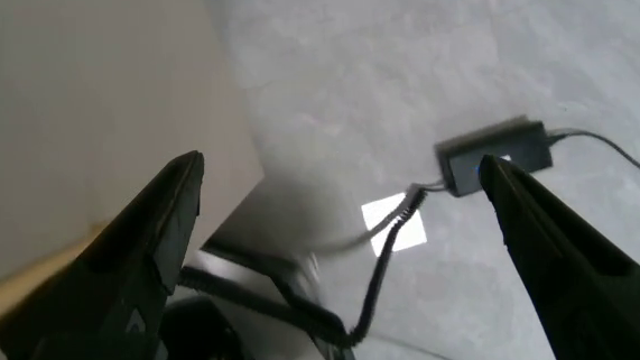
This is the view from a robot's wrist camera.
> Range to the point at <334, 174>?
Around 76.7 centimetres
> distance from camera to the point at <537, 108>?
Around 75.8 centimetres
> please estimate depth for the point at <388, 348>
Around 84.0 centimetres
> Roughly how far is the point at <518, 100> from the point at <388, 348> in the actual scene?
Around 61.3 centimetres
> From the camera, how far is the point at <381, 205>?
Around 78.0 centimetres
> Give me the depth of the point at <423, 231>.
Around 79.0 centimetres
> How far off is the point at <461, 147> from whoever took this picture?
Around 73.8 centimetres
